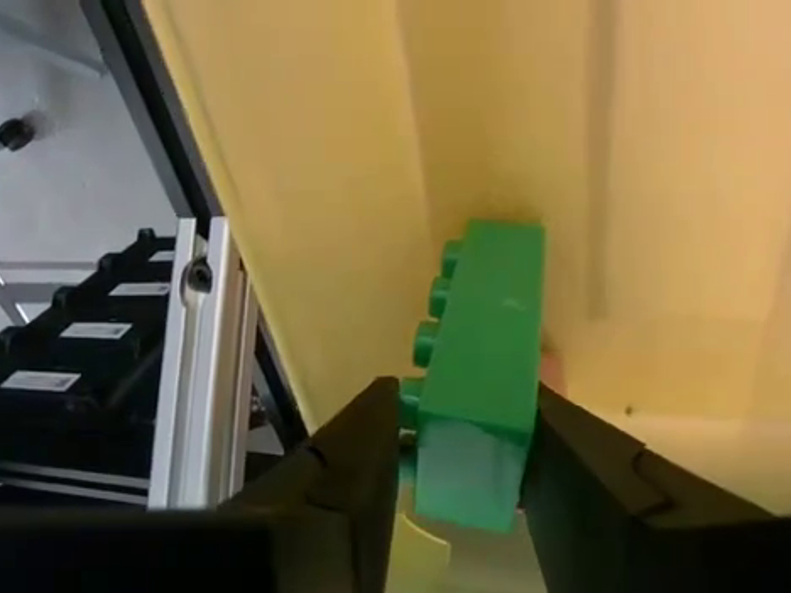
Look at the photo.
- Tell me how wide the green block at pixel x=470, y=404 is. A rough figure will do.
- 2 cm
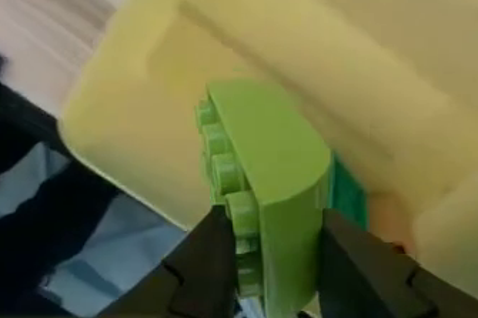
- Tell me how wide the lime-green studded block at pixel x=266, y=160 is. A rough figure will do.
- 2 cm
